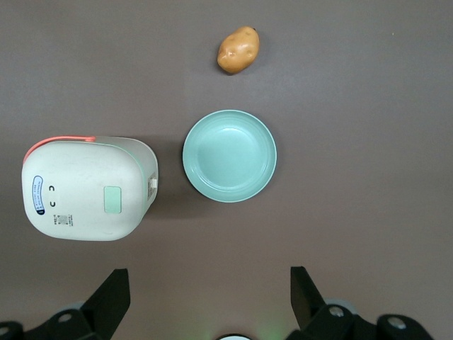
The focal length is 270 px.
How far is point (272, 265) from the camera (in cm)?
66.2
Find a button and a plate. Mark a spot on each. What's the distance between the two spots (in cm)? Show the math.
Button: pixel (112, 200), depth ≈ 42.6 cm
Plate: pixel (229, 155), depth ≈ 59.7 cm
Offset across the image ≈ 20.0 cm
Depth offset = 59.7 - 42.6 = 17.1 cm
Distance = √(offset across the image² + depth offset²) = √(20.0² + 17.1²) = 26.3 cm
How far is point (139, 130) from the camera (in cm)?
58.6
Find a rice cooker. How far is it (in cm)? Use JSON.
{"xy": [85, 187], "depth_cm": 42.0}
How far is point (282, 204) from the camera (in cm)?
63.0
